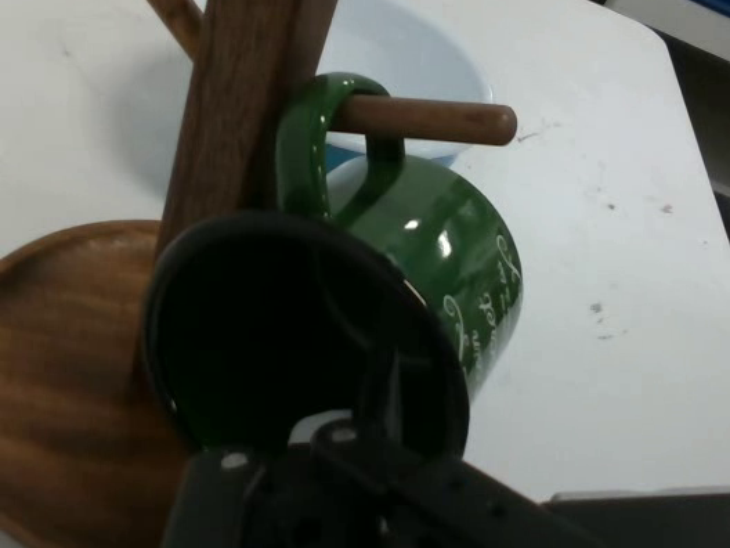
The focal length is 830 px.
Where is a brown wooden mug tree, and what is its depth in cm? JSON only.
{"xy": [93, 455], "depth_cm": 27.0}
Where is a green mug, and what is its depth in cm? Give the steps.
Location: (419, 213)
Edges: (287, 105), (514, 328)
Apparent span = sqrt((514 - 287)^2 + (328 - 105)^2) = 318 px
Physical span ≈ 9.3 cm
Depth = focal length * physical span / apparent span = 830 * 9.3 / 318 = 24.3 cm
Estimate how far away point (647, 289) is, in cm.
47.1
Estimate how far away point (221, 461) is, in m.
0.128
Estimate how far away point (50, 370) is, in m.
0.285
